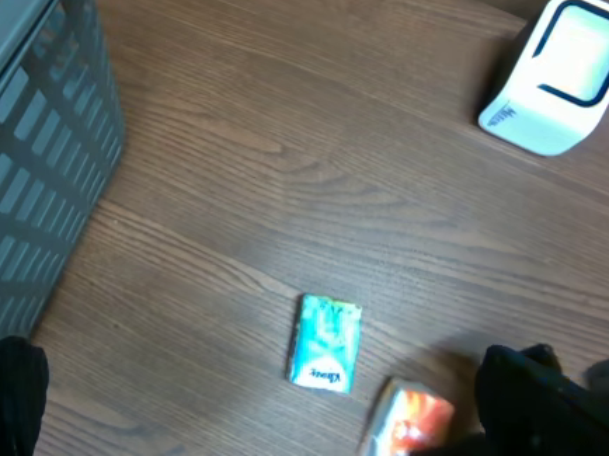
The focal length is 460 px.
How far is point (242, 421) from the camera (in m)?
0.393
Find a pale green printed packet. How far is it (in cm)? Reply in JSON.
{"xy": [329, 329], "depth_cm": 38.7}
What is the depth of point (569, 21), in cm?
40.8
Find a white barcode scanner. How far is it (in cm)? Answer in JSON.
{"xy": [581, 41], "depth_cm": 40.8}
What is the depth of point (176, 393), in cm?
39.6
